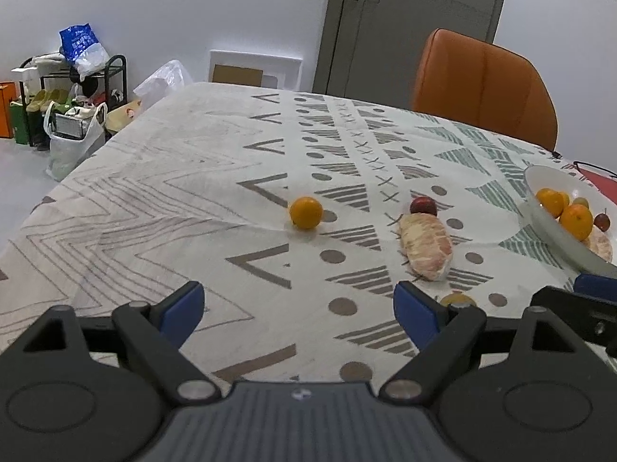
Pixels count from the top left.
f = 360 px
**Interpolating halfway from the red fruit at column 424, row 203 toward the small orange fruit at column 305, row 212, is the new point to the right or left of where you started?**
left

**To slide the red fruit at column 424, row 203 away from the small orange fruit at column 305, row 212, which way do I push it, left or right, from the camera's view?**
right

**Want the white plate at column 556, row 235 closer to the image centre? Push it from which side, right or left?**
right

